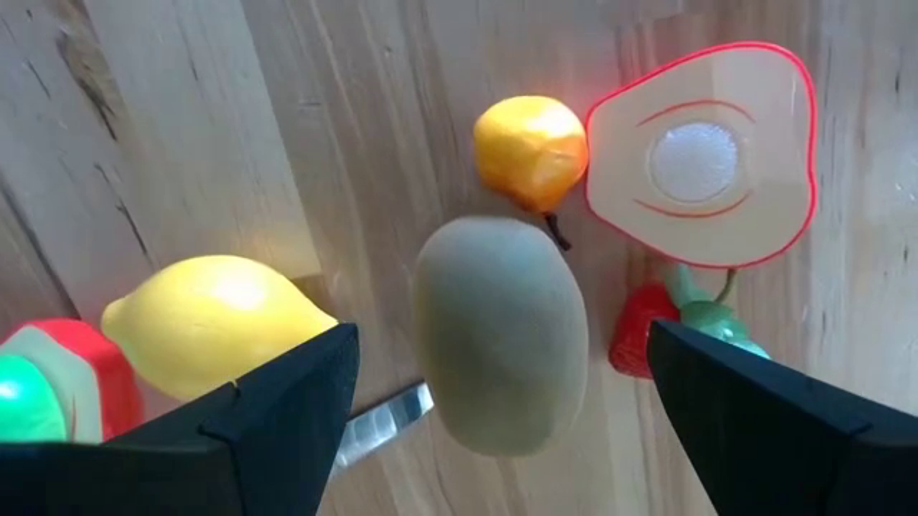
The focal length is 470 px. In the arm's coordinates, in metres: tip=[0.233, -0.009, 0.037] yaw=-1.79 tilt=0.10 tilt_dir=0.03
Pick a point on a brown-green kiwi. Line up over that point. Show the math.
Brown-green kiwi: pixel (502, 338)
Spot straight below the gripper: (513, 336)
Error right in the picture: about -0.002 m
Error up in the picture: about 0.000 m
Picture right, in the arm's axes = (cos(yaw), sin(yaw)) = (cos(-1.79), sin(-1.79)) = (-0.217, -0.976)
Picture up, in the arm's axes = (-sin(yaw), cos(yaw)) = (0.976, -0.217)
Move = error right * picture right + error up * picture up = -0.002 * (-0.217, -0.976) + 0.000 * (0.976, -0.217) = (0.000, 0.002) m
New position = tip + move = (0.233, -0.009) + (0.000, 0.002) = (0.233, -0.007) m
Length of the move = sqrt(0.000^2 + 0.002^2) = 0.002 m
Already lined up (within 0.02 m)? 0.002 < 0.02, so yes
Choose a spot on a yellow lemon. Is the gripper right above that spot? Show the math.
Yellow lemon: pixel (218, 314)
Spot straight below the gripper: (513, 336)
Error right in the picture: about -0.078 m
Error up in the picture: about -0.001 m
Picture right, in the arm's axes = (cos(yaw), sin(yaw)) = (cos(-1.79), sin(-1.79)) = (-0.217, -0.976)
Picture up, in the arm's axes = (-sin(yaw), cos(yaw)) = (0.976, -0.217)
Move = error right * picture right + error up * picture up = -0.078 * (-0.217, -0.976) + (-0.001) * (0.976, -0.217) = (0.016, 0.076) m
New position = tip + move = (0.233, -0.009) + (0.016, 0.076) = (0.249, 0.067) m
Length of the move = sqrt(0.016^2 + 0.076^2) = 0.078 m
Lined up (within 0.02 m)? 0.078 >= 0.02, so no
